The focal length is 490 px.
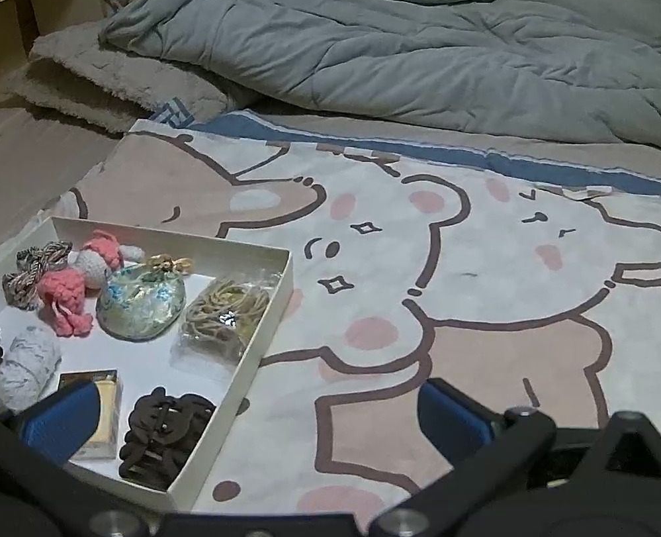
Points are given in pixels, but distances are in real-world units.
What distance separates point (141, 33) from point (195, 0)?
11.8 cm

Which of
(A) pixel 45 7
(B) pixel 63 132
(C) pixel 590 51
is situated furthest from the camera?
(A) pixel 45 7

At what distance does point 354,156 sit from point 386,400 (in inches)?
15.09

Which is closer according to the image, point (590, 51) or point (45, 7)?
point (590, 51)

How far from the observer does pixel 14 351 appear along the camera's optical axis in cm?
36.6

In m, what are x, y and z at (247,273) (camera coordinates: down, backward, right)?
(0.005, -0.499, -0.084)

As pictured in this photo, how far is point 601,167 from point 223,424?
67.0 cm

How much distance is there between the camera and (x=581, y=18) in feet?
2.85

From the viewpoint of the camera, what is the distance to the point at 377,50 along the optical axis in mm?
818

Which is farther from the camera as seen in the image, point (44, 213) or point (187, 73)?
point (187, 73)

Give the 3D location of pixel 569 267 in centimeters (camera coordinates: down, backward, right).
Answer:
(-0.1, -51.0, 27.0)

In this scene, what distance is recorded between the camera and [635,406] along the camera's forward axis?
1.202 ft

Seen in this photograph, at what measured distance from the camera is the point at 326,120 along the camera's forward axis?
844mm

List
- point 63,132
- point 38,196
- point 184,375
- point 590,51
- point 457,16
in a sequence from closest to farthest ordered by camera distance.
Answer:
1. point 184,375
2. point 38,196
3. point 590,51
4. point 63,132
5. point 457,16

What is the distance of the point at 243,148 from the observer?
0.70 m

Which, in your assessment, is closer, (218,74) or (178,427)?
(178,427)

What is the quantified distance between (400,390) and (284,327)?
12.6 cm

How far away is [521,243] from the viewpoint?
0.54m

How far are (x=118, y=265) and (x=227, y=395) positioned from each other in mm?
224

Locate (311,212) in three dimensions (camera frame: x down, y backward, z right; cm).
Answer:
(-6.8, -59.7, -2.2)

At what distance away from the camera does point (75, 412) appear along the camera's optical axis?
0.340 feet

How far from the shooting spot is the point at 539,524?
5.5 centimetres

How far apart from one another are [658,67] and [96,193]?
3.248 ft
